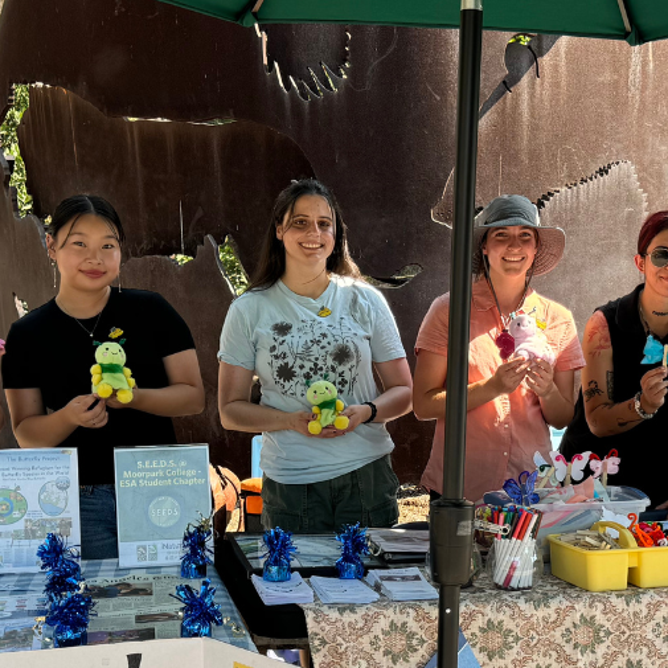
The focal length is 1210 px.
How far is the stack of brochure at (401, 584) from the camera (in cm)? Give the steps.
Endpoints: (364, 578), (437, 597)
True span: about 18.4 cm
Span in pixels = sqrt((437 - 364)^2 + (597 - 578)^2) = 75 px
Depth = focal length * true span / span in pixels = 1210 * 18.4 / 75 = 296.9 cm
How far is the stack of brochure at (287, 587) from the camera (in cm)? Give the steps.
Endpoints: (256, 591), (312, 587)
True span: about 13.3 cm
Span in pixels = sqrt((312 - 256)^2 + (591 - 587)^2) = 56 px
Depth = focal length * true span / span in pixels = 1210 * 13.3 / 56 = 287.4 cm
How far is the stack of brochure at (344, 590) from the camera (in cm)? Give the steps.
Endpoints: (312, 588), (378, 594)
True span: about 16.0 cm
Span in pixels = sqrt((378 - 312)^2 + (594 - 588)^2) = 66 px
Depth = focal length * true span / span in pixels = 1210 * 16.0 / 66 = 293.3 cm
